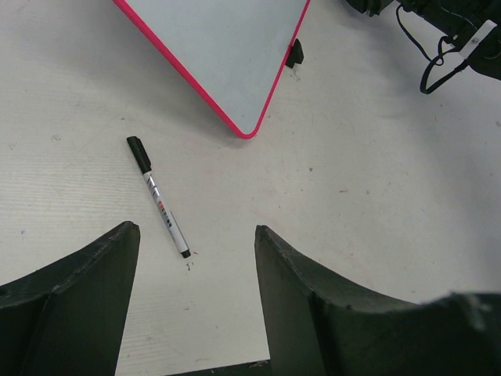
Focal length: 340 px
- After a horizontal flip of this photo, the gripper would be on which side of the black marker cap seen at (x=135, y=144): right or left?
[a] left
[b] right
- a
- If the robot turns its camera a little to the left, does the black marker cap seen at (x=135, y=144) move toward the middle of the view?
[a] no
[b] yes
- b
